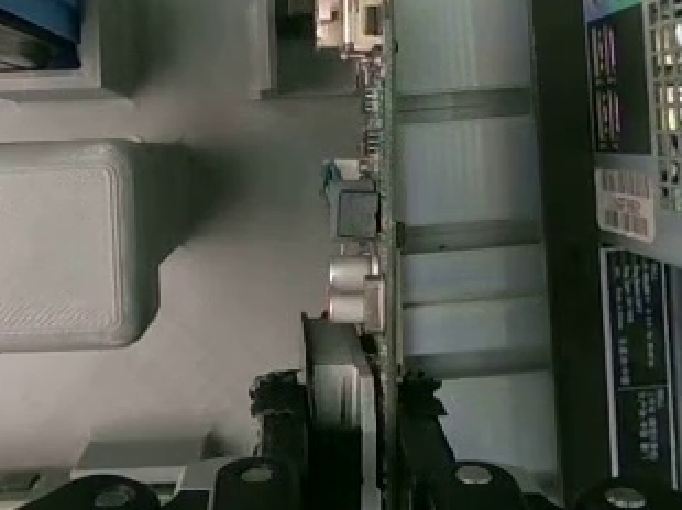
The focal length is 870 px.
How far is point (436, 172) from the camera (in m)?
0.264
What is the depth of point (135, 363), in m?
0.259
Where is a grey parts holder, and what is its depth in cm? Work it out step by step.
Pixel: (20, 291)
Opposite edges: (57, 144), (63, 351)
Apparent size = √((63 − 57)² + (351 − 144)²) = 207 px
Actual size ≈ 2.8 cm
Distance = focal length × actual size ÷ apparent size = 870 × 2.8 ÷ 207 = 11.8 cm
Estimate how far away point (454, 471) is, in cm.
11.0
